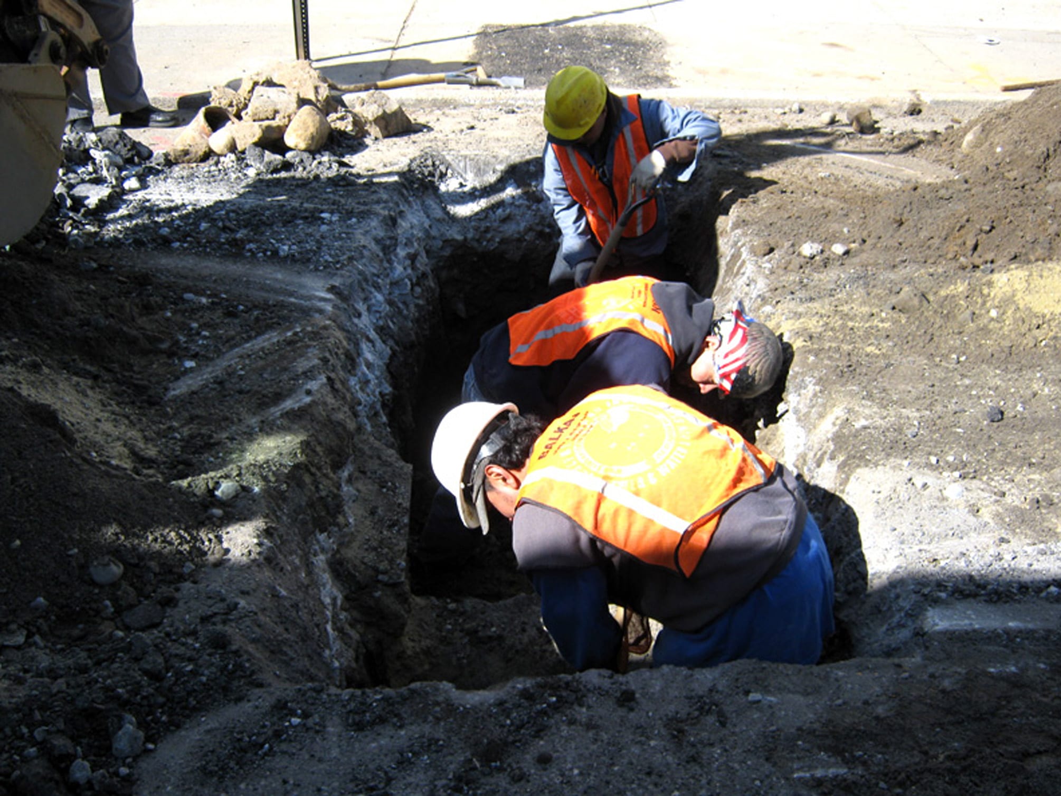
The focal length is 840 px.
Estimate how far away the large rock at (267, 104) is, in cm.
548.0
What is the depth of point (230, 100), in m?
5.641
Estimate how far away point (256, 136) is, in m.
5.312
